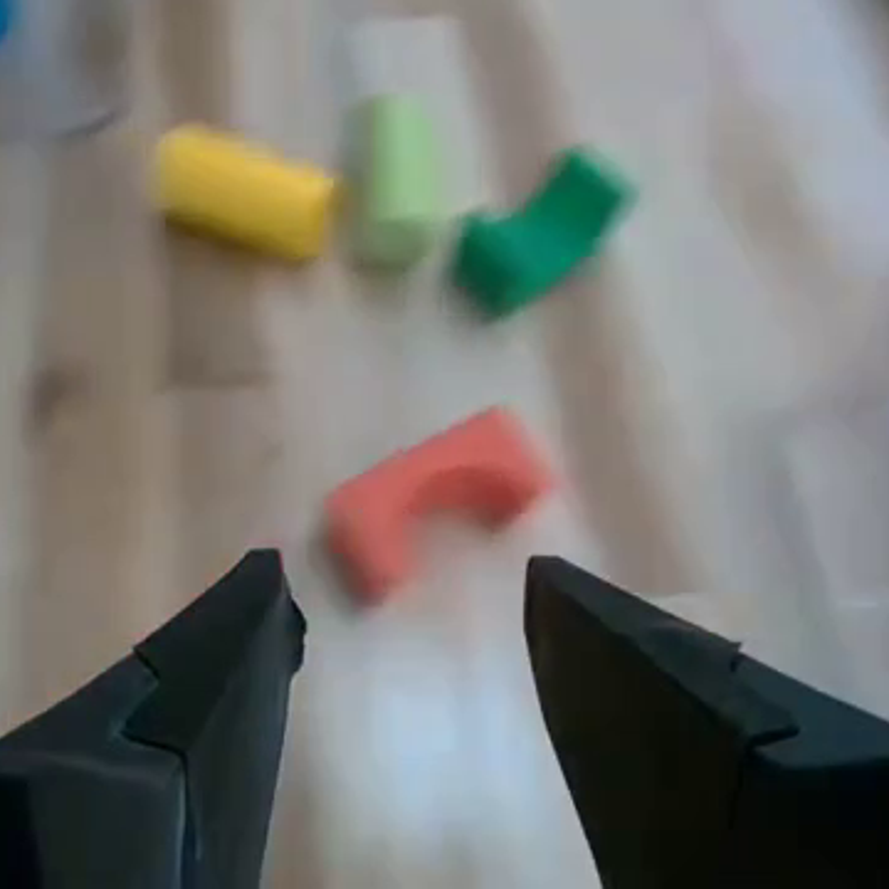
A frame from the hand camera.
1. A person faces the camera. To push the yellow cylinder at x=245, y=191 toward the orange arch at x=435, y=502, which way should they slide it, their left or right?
Left.
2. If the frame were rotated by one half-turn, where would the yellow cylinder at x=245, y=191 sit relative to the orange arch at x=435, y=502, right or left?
Right.
